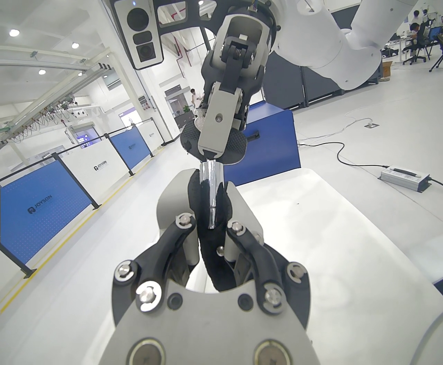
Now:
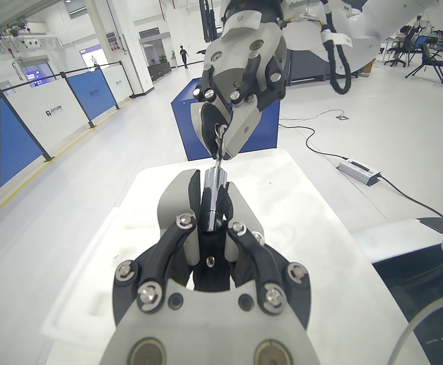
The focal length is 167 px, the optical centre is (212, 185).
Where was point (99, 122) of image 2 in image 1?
[137, 170]
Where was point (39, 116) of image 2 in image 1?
[88, 171]
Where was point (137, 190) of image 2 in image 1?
hidden
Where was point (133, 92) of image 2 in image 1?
[164, 141]
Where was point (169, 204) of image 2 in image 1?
moved
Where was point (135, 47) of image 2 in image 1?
[163, 104]
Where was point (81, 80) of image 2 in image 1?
[121, 138]
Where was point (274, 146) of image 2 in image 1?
[299, 166]
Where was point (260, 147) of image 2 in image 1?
[284, 169]
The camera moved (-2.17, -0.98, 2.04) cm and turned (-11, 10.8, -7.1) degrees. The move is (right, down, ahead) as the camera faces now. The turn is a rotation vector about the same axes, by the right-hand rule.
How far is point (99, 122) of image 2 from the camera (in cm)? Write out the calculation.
Same point in image 1: (137, 170)
Lens distortion: small
Without the rotation = (137, 170) rotated by (11, -10.8, 7.1) degrees = (96, 120)
Disparity in x = 96 - 99 = -3 px, too small to triangulate
Depth by eye ≈ 408.0 cm
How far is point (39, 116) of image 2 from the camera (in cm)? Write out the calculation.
Same point in image 1: (88, 171)
Lens distortion: too large to triangulate
Depth by eye ≈ 259.8 cm
